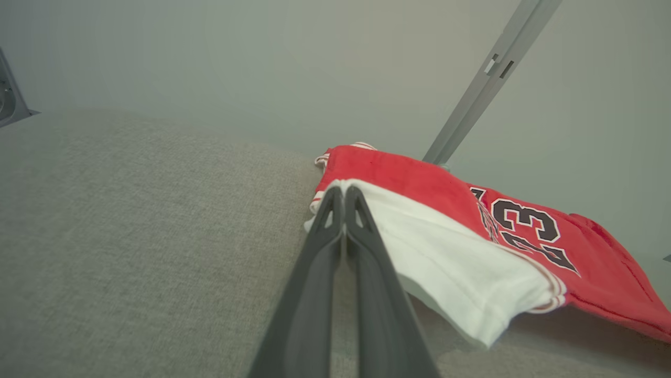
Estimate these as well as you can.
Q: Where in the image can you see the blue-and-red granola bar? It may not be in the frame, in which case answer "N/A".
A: N/A
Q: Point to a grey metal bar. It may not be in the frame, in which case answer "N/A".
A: 487,74
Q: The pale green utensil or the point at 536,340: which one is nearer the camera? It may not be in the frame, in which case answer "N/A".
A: N/A
